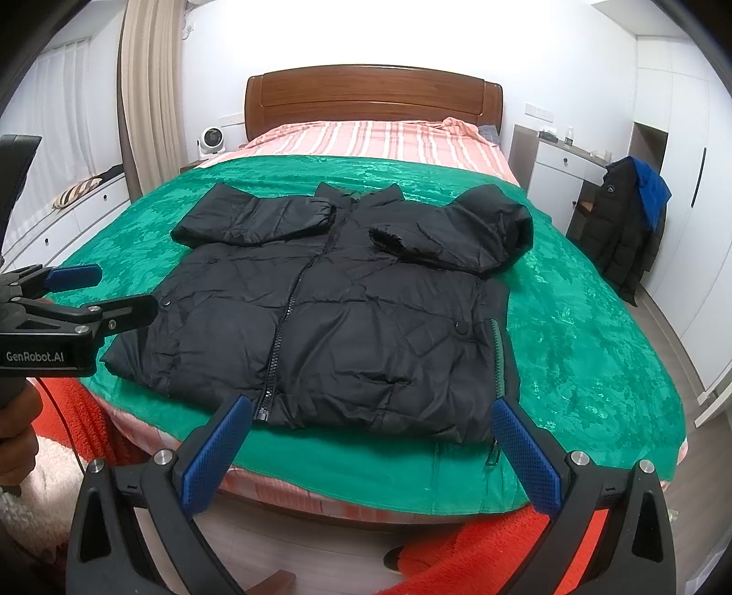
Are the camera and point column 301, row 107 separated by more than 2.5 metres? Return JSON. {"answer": false}
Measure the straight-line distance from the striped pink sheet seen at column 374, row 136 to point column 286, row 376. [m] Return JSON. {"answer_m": 1.46}
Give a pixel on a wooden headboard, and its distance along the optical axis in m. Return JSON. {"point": [371, 91], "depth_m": 1.34}
